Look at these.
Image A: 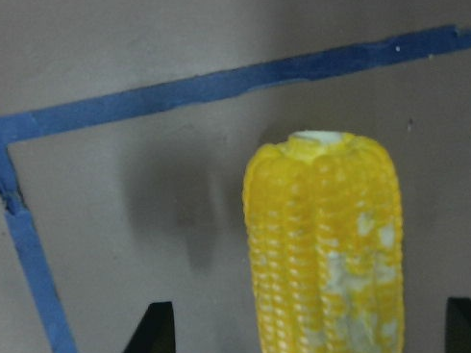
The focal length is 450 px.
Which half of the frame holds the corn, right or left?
right

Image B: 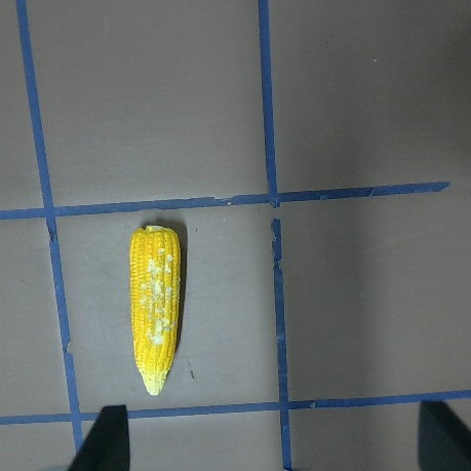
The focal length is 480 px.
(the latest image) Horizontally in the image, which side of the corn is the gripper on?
right

